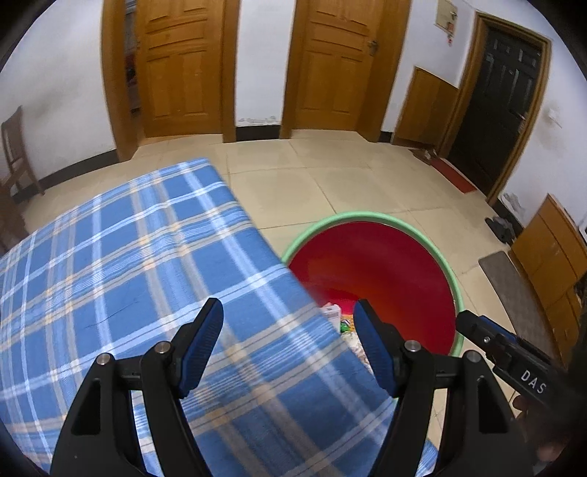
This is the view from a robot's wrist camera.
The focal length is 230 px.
### What's the straight distance from the spot at (174, 245) over to the spot at (269, 83)?
(a) 9.89m
(b) 1.57m
(c) 5.36m
(d) 2.90m
b

### How far from the camera would you say the spot at (269, 83) is?
(a) 0.71m
(b) 1.30m
b

### Identify whichever of the spot at (174, 245) and the spot at (463, 188) lies farther from the camera.
(a) the spot at (463, 188)
(b) the spot at (174, 245)
a

### How far does the spot at (321, 188) lie from the point of view of this shot?
(a) 6.11m
(b) 3.61m
(c) 1.26m
(d) 2.14m
c

### What's the depth of the spot at (332, 89) in this frame?
(a) 0.39m
(b) 1.01m
(c) 1.64m
(d) 0.63m
c

### Who's farther from the camera here, the spot at (354, 68) or the spot at (240, 421)?
(a) the spot at (240, 421)
(b) the spot at (354, 68)
b

### Kindly provide the distance between the spot at (240, 421) and the spot at (354, 68).
(a) 4.63m
(b) 1.10m
(c) 2.25m
(d) 0.53m
c

